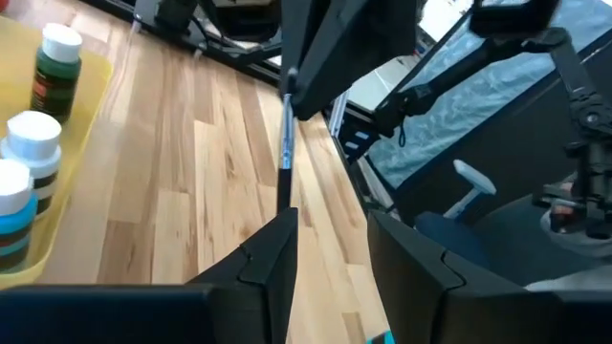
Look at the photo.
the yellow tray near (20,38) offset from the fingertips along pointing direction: 9.0 inches
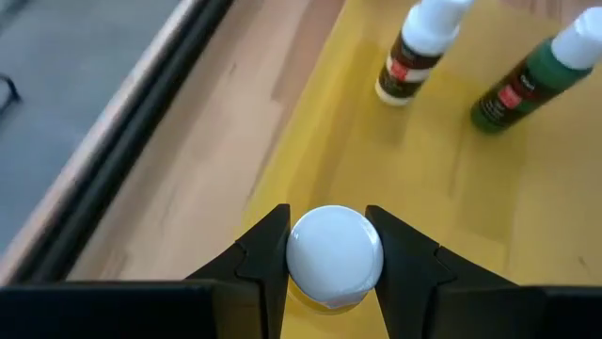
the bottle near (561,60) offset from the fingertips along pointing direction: 3.7 inches
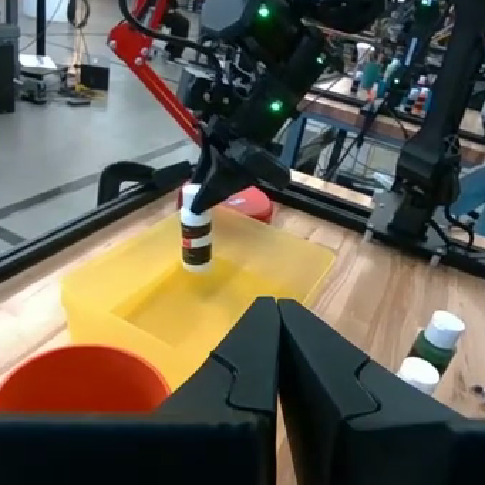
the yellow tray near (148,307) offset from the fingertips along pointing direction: 13.3 inches
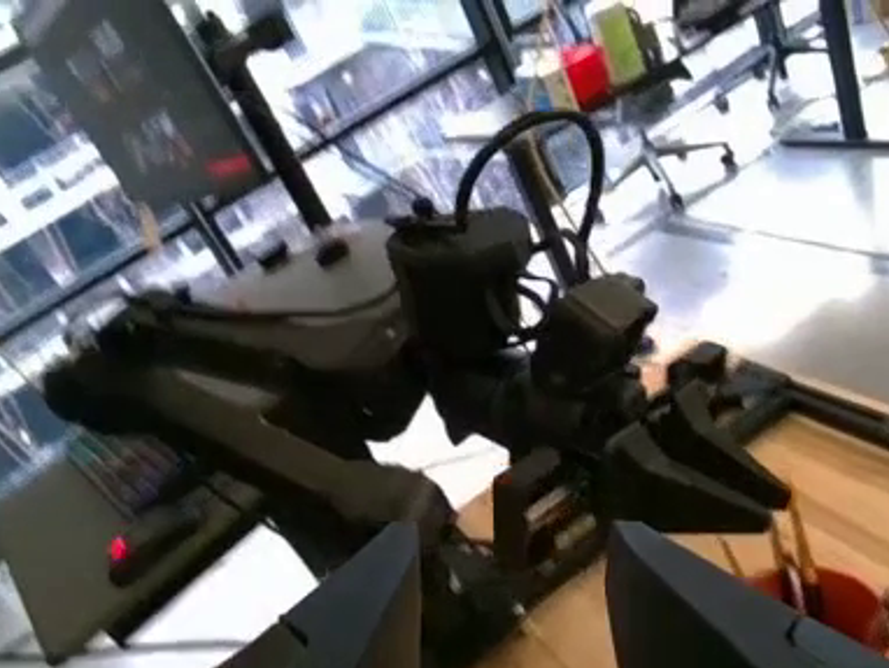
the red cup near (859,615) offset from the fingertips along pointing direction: 8.7 inches
